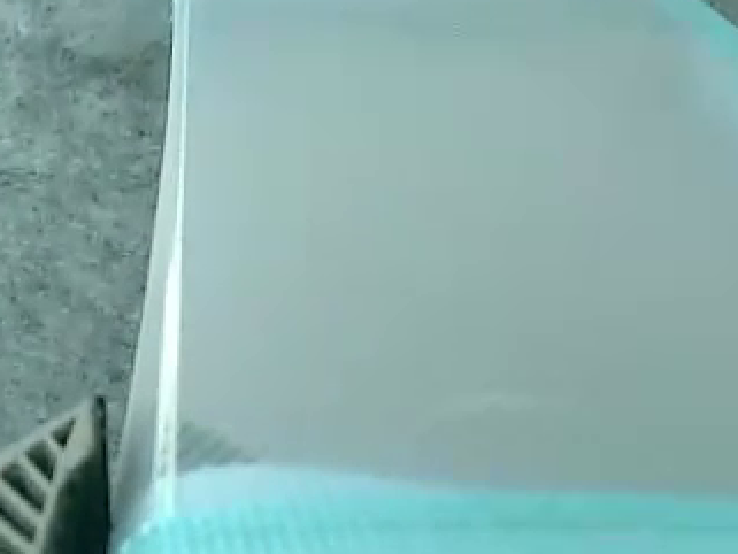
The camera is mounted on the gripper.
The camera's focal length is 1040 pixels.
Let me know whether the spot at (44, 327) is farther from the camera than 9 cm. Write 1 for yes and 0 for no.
1
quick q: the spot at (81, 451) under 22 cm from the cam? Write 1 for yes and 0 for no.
1
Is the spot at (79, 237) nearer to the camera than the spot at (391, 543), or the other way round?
spot at (391, 543)
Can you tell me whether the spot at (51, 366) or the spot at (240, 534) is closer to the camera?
spot at (240, 534)
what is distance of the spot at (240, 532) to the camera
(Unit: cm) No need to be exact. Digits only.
10
